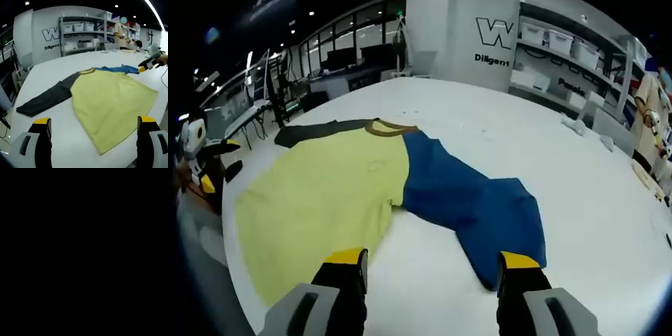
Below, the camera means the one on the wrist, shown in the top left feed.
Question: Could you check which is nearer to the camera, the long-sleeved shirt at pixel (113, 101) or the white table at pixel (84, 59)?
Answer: The long-sleeved shirt

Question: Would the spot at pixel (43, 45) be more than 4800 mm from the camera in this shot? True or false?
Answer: False

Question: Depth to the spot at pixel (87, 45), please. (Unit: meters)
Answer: Around 2.264 m

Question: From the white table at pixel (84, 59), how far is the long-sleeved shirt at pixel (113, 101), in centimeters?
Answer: Around 61.0 cm

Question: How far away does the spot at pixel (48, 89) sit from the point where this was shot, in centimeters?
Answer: Around 35.9 cm

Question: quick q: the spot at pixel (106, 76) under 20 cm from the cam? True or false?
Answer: False

